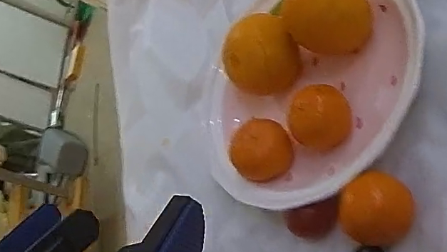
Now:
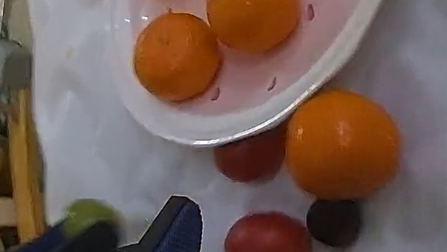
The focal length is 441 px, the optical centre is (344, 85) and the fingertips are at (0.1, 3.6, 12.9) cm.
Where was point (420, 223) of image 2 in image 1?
out of view
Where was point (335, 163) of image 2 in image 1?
[371, 218]
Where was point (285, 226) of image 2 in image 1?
out of view
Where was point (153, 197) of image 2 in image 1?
out of view
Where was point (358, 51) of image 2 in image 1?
[390, 146]
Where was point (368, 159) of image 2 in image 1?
[393, 216]
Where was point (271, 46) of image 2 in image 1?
[331, 145]
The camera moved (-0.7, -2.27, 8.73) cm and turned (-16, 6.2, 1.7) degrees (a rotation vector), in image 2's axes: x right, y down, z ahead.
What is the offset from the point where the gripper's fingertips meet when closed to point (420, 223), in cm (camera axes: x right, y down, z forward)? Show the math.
In image 1: out of view, so can't triangulate
Depth ≈ 15.7 cm
Right of the camera ≈ 2.8 cm
Down from the camera ≈ 5.1 cm
Offset = (right, down, depth) − fingertips = (2.8, 5.1, 15.7) − (0.1, 3.6, 12.9) = (2.7, 1.5, 2.8) cm
Would closing now pinch that exact spot? no
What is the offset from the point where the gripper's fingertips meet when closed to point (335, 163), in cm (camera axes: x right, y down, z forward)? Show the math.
In image 1: (371, 218)
Lens distortion: too large to triangulate
Depth ≈ 15.1 cm
Right of the camera = (x − centre x) × depth ÷ focal length = (335 − 344) × 15.1 ÷ 441 = -0.3 cm
Down from the camera = (y − centre y) × depth ÷ focal length = (163 − 85) × 15.1 ÷ 441 = 2.7 cm
Offset = (right, down, depth) − fingertips = (-0.3, 2.7, 15.1) − (0.1, 3.6, 12.9) = (-0.4, -0.9, 2.2) cm
Would closing now pinch that exact spot? no
